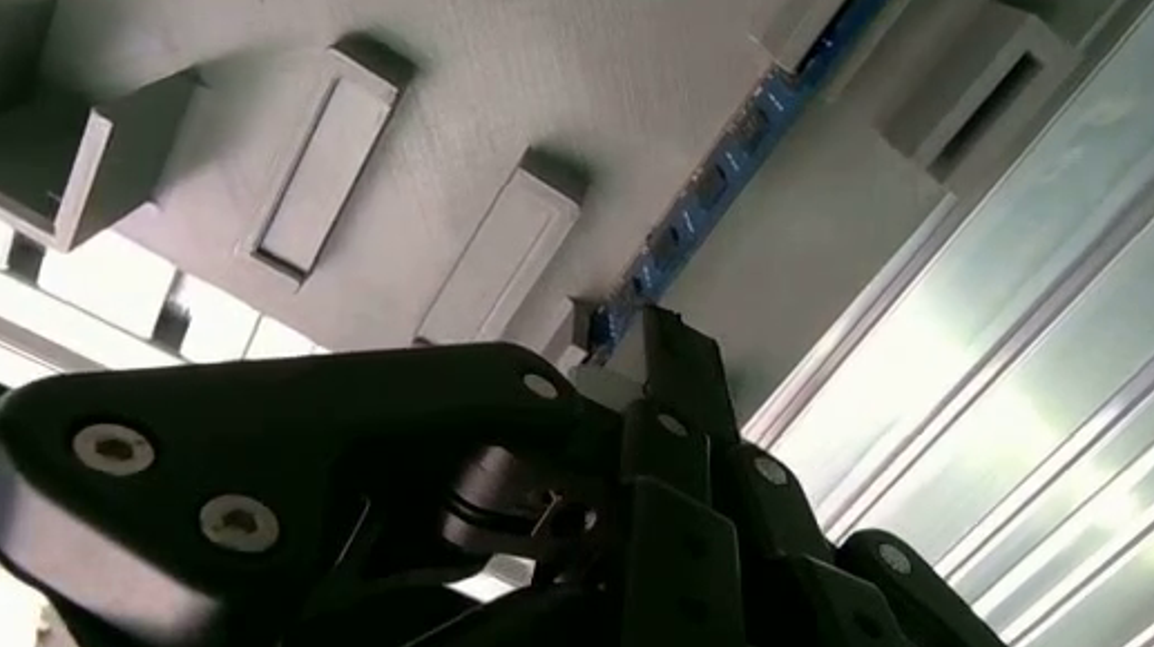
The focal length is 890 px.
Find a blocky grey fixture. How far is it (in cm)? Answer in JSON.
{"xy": [347, 112], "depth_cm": 19.4}
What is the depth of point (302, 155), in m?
0.198
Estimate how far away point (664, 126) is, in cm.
20.4
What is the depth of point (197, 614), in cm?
6.9
